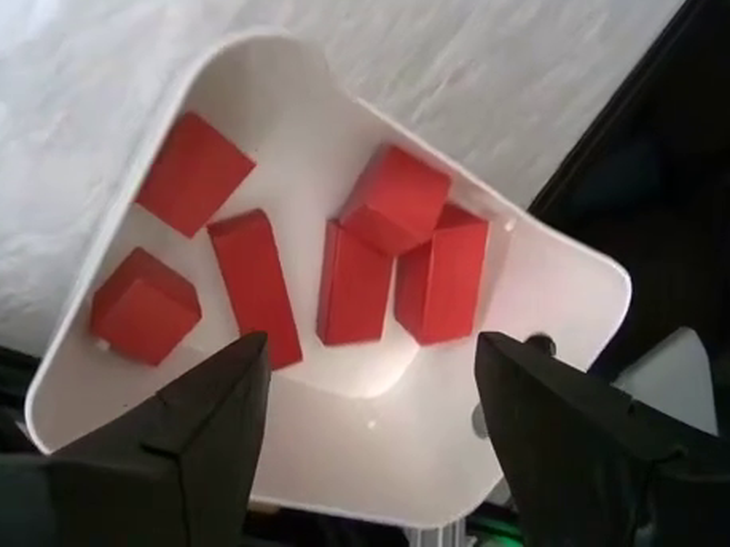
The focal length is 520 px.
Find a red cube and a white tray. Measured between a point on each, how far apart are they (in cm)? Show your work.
Red cube: pixel (144, 313), depth ~ 18.8 cm
White tray: pixel (375, 456), depth ~ 24.1 cm
Gap across the image ~ 11.6 cm
Depth gap = 24.1 - 18.8 = 5.3 cm
Total distance = sqrt(gap across the image**2 + depth gap**2) = sqrt(11.6**2 + 5.3**2) = 12.8 cm
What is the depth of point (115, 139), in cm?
19.8
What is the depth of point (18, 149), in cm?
18.8
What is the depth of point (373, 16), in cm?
20.9
